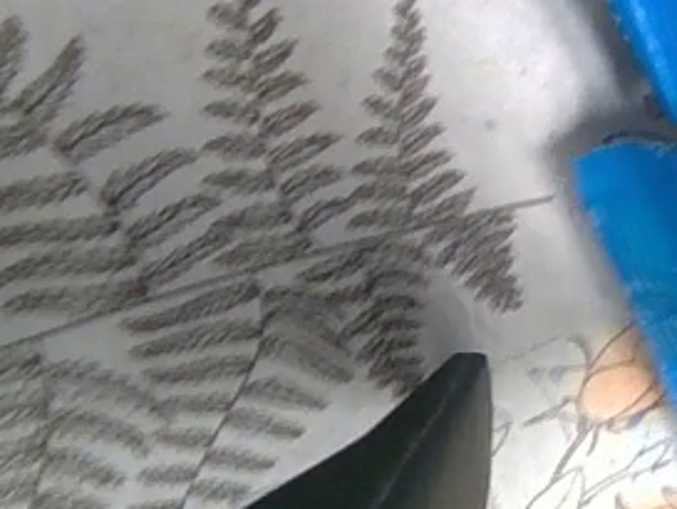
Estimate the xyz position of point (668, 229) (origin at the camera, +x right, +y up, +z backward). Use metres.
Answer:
(0.043, 0.003, -0.135)

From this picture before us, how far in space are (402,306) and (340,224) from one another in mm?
15

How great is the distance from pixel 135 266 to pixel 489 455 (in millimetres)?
51

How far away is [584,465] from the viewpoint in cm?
16.5

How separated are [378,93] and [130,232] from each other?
0.108 ft

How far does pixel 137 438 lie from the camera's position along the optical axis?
142mm

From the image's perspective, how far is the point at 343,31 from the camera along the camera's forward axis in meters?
0.131

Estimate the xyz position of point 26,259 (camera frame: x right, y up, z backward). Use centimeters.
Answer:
(-3.3, 0.0, -13.1)

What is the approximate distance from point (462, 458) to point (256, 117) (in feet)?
0.153

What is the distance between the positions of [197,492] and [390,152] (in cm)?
5.1

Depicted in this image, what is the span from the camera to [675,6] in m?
0.127

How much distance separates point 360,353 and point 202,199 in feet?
0.099

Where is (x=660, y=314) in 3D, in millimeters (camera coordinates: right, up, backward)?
(44, -8, -143)

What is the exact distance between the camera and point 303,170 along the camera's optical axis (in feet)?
0.445

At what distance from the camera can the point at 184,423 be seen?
0.471 ft

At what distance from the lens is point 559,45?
5.44 inches

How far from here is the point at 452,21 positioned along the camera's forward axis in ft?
0.438

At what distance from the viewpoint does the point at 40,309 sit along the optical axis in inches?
5.25
